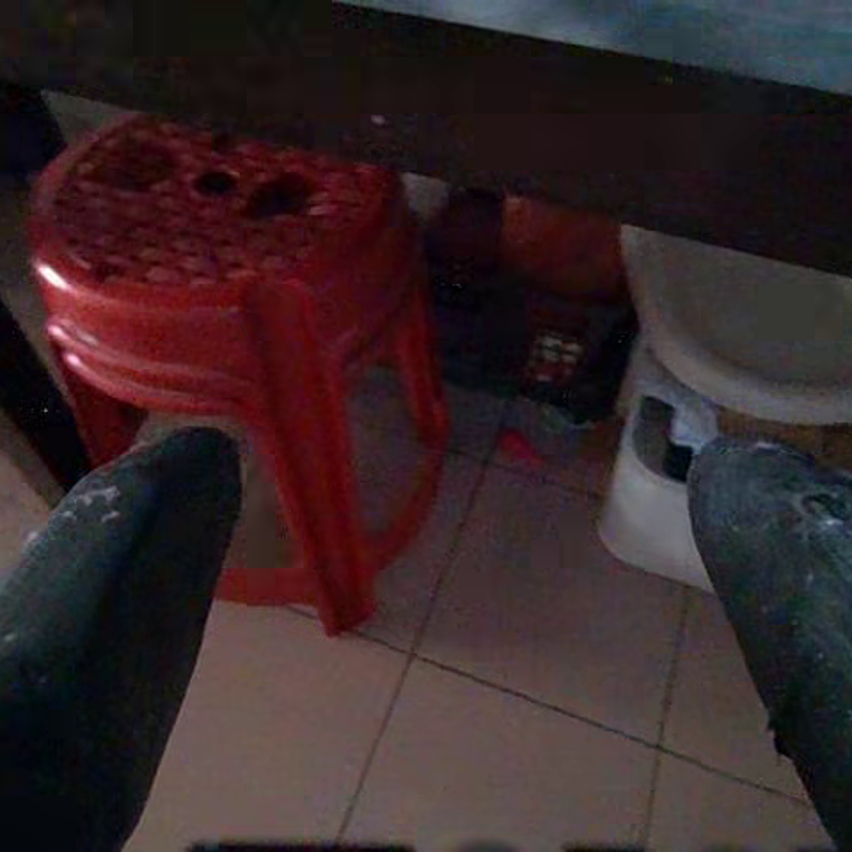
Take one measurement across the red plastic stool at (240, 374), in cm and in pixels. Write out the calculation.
Actual size ≈ 36.0 cm
Edge pixels: (71, 399), (430, 347)
Size in pixels = √((430 - 71)² + (399 - 347)²) = 363 px
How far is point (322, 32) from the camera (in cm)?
23.8
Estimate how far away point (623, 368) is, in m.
0.893
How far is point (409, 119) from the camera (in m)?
0.263
